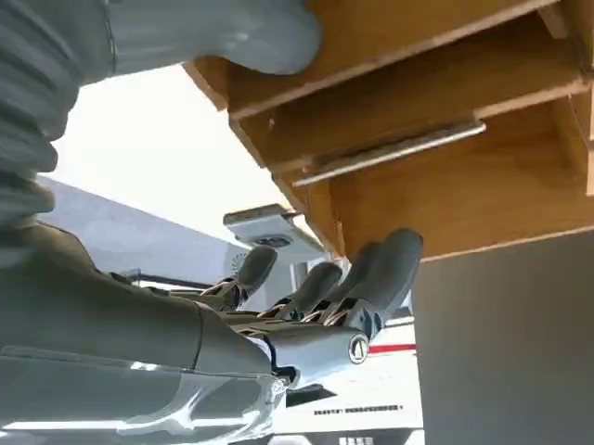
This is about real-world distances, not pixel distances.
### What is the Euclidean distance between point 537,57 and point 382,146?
5.3 centimetres

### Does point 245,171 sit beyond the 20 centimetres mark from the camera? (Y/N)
Y

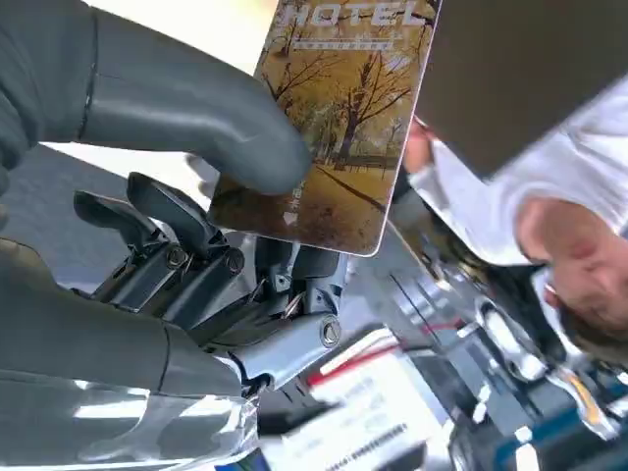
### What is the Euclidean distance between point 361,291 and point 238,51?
358.6 centimetres

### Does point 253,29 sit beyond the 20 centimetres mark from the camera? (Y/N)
Y

